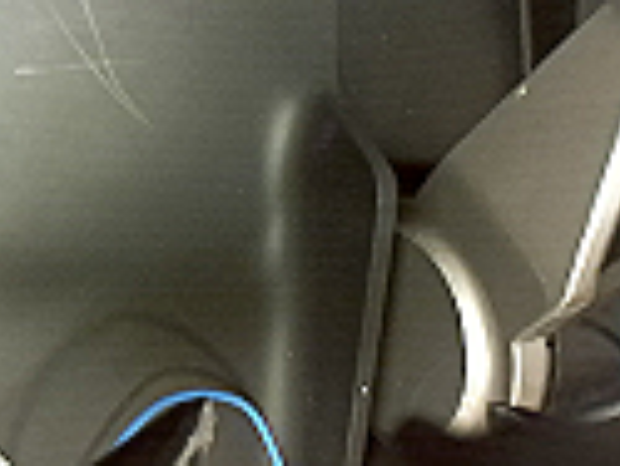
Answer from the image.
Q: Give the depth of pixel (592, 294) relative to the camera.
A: ~16.3 centimeters
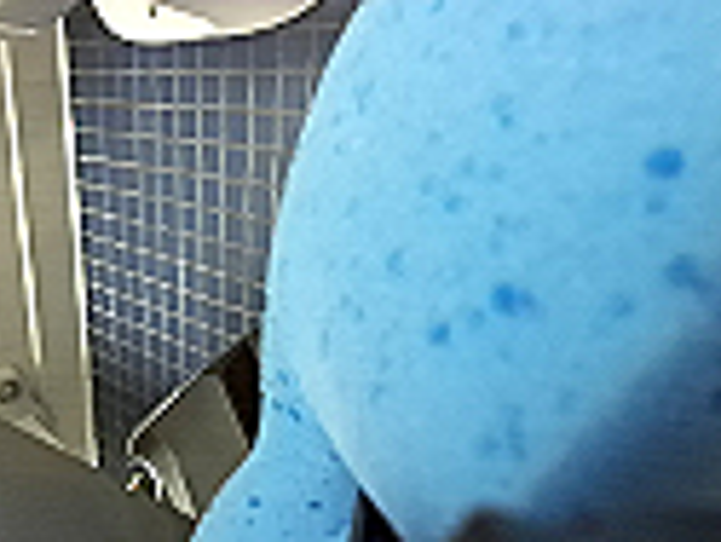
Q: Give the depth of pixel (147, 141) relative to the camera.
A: ~85.5 centimeters
